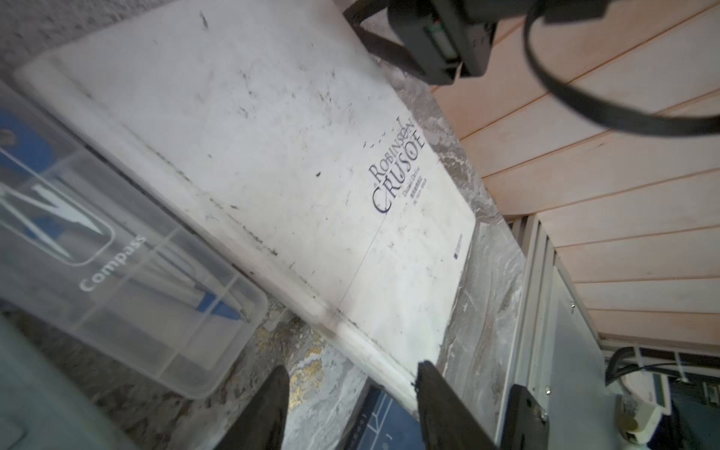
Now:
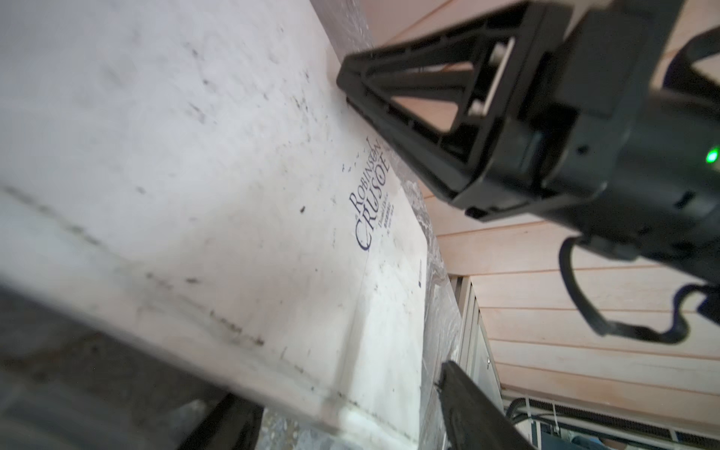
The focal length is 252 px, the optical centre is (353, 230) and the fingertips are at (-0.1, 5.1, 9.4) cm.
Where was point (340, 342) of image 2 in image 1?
[345, 275]
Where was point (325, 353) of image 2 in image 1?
[328, 277]
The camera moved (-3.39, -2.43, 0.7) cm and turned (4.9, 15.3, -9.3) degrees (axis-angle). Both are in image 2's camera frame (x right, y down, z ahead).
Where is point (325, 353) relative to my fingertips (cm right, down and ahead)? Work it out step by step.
Match in image 1: (328, 277)
Lens distortion: small
With the camera's turn undone = (328, 277) rotated by (-4.9, -15.3, 9.3) degrees = (245, 293)
Disparity in x = 245 − 325 = -80 px
Pixels from centre = 245 − 353 = -108 px
Depth = (focal length × move right − pixels from centre × move ahead) / disparity = (252 × (-3.39) − (-108) × 0.7) / (-80) = (-854.28 − (-75.6)) / (-80) = -778.68 / (-80) = 9.7 cm
Right of the camera ≈ -1.1 cm
Down from the camera ≈ 4.4 cm
Offset = (right, down, depth) − fingertips = (-1.1, 4.4, 9.7) − (-0.1, 5.1, 9.4) = (-1.0, -0.7, 0.3) cm
Between the fingers? maybe
